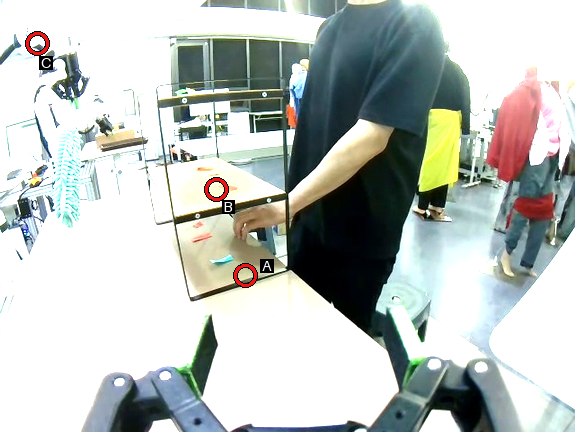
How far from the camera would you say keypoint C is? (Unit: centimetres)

60.4 cm

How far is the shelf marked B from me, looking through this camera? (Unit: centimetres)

61.0 cm

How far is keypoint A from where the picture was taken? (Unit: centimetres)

62.8 cm

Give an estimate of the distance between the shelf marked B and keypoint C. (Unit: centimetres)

72.7 cm

